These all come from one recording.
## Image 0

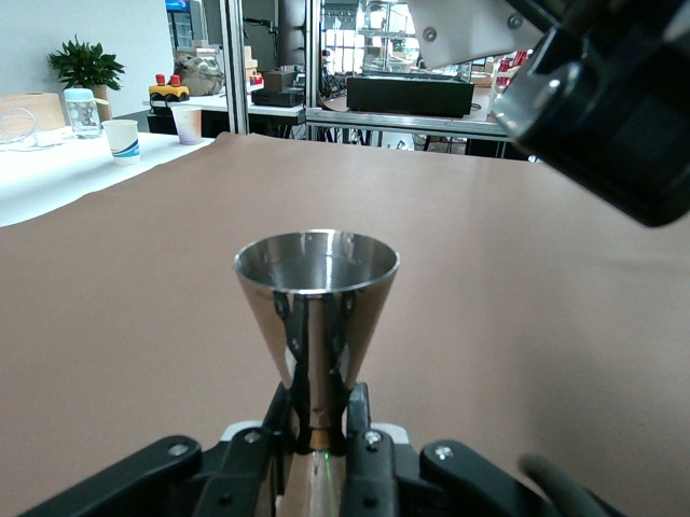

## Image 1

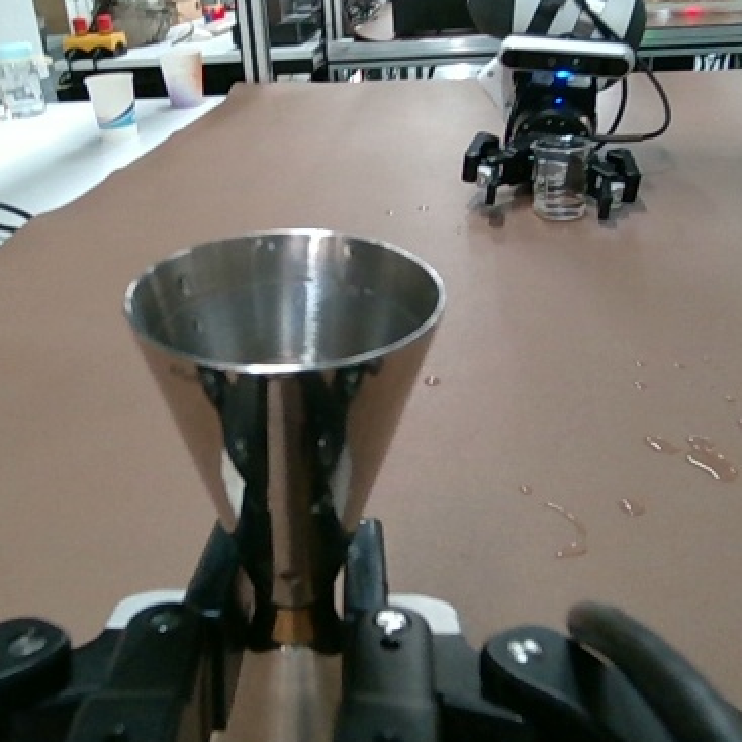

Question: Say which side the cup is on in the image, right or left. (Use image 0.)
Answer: left

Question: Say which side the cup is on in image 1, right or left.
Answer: right

